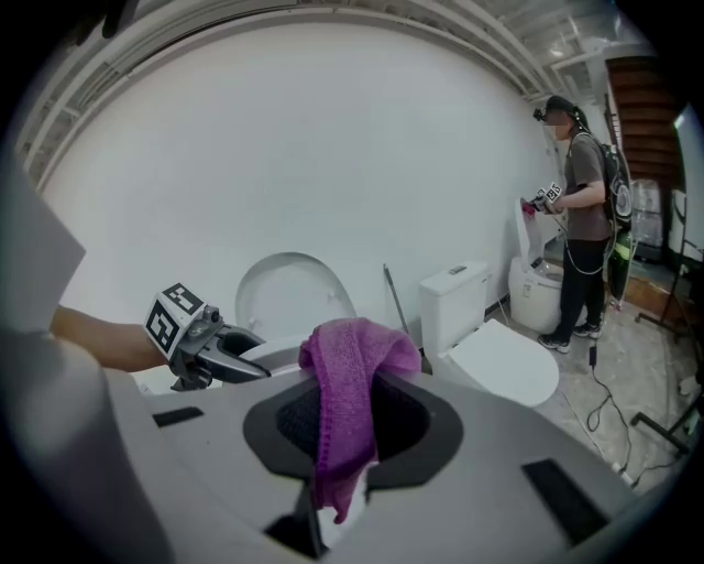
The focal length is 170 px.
Checking: how far is the cloth near (x=347, y=375) from my camera right now?
=> It's roughly 3.3 in from the lens.
please estimate depth for pixel (x=296, y=198)
=> 28.2 in.
Looking at this photo, what's the depth of pixel (x=482, y=354)?
=> Maybe 23.6 in.
Checking: how far is pixel (x=320, y=199) from my camera right now?
=> I'd estimate 29.5 in.
Quick one: depth of pixel (x=490, y=378)?
=> Approximately 19.3 in.
Is the camera more than 40 in away from pixel (x=294, y=163)? Reply YES or NO.
=> NO
From the camera's point of view, is pixel (x=270, y=187) more than 16 in away? Reply YES or NO.
=> YES
Quick one: depth of pixel (x=209, y=234)?
=> Somewhere near 24.5 in.
